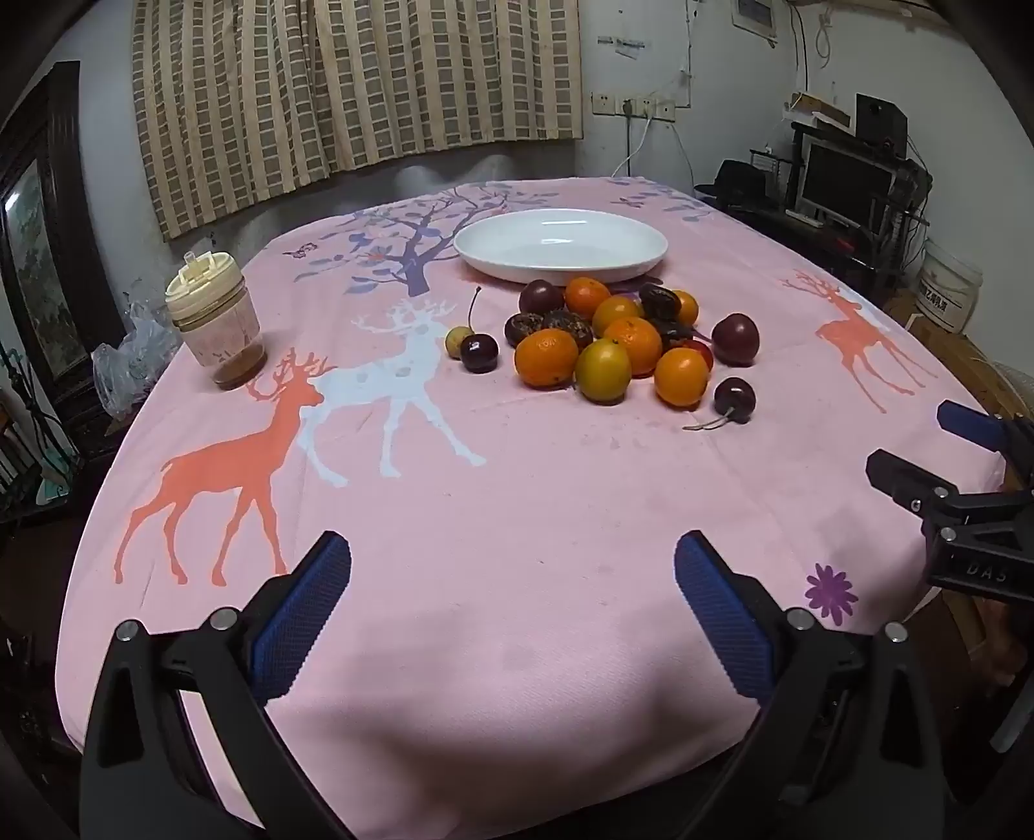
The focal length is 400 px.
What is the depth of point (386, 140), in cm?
87.7
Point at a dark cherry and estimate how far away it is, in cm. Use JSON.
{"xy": [734, 398], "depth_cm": 23.1}
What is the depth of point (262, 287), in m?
0.48
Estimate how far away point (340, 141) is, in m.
0.81
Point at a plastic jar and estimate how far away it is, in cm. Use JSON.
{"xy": [210, 304], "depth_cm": 25.9}
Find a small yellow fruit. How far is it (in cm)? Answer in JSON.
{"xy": [605, 366], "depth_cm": 24.4}
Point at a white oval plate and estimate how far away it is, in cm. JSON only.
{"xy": [525, 246], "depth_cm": 48.6}
